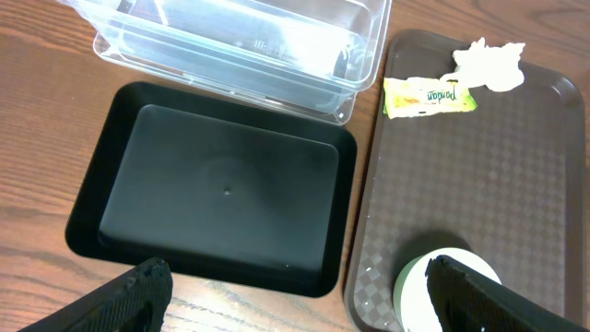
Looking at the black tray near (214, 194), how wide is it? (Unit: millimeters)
~195 millimeters.
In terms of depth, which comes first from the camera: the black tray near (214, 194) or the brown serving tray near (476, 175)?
The black tray.
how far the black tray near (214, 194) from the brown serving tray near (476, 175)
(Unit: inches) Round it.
~13 inches.
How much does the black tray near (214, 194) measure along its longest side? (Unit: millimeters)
~277 millimeters.
